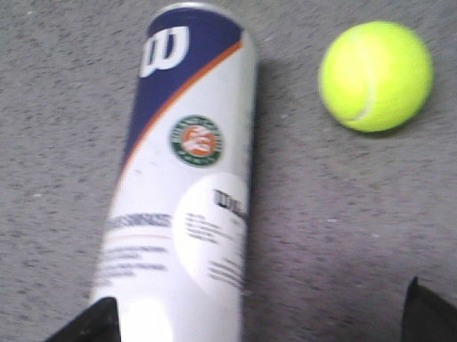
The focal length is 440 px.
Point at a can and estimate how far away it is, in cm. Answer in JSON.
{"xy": [172, 260], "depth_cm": 19.9}
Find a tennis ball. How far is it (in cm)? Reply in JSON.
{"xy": [376, 69], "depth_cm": 25.1}
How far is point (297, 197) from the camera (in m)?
0.285
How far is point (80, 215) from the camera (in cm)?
29.0
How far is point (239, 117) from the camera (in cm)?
24.5
